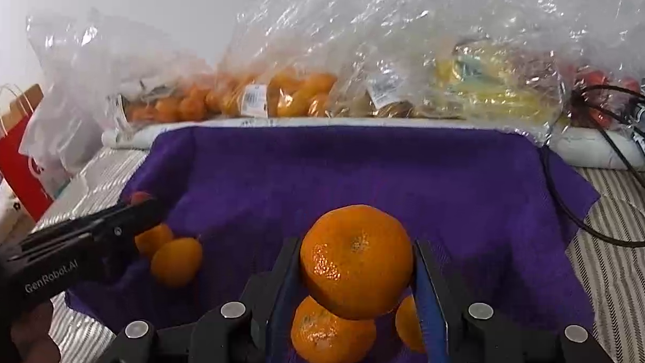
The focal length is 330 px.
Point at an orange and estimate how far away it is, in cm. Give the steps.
Pixel: (357, 250)
Opposite edges: (301, 266), (413, 258)
Size in pixels = √((413 - 301)² + (266 - 258)²) = 112 px
Physical size ≈ 3.7 cm
Depth = focal length × physical size / size in pixels = 330 × 3.7 / 112 = 10.9 cm
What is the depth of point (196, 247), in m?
0.204
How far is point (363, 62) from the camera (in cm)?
32.6
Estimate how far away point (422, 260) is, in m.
0.103
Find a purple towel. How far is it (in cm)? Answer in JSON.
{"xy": [470, 192], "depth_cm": 22.7}
